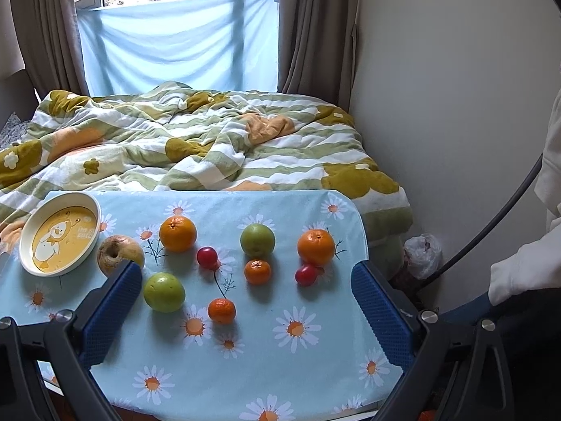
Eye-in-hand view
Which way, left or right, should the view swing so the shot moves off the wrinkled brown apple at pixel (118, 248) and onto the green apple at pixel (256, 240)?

right

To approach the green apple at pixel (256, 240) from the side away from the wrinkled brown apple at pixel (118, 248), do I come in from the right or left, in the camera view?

right

